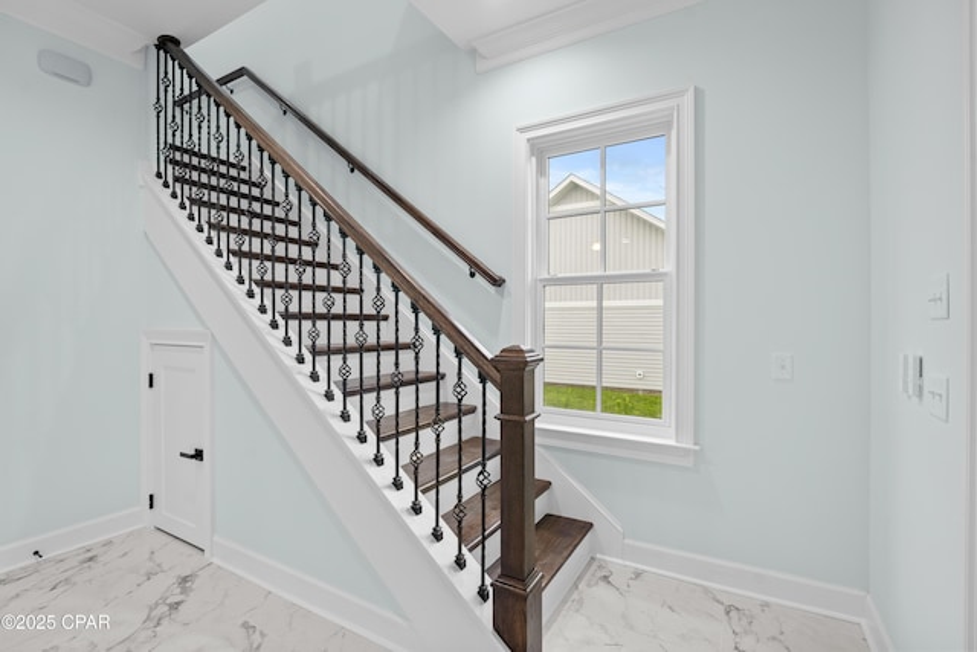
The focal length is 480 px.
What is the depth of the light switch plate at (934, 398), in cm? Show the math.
Opposite edges: (938, 374), (938, 419)
True size: about 11.8 cm
Size in the image = 419 - 374 = 45 px
Depth = focal length * true size / size in the image = 480 * 11.8 / 45 = 125.9 cm
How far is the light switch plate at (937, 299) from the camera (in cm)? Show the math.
Opposite edges: (939, 273), (938, 320)
True size: about 12.3 cm
Size in the image = sqrt((939 - 938)^2 + (320 - 273)^2) = 47 px
Depth = focal length * true size / size in the image = 480 * 12.3 / 47 = 125.6 cm
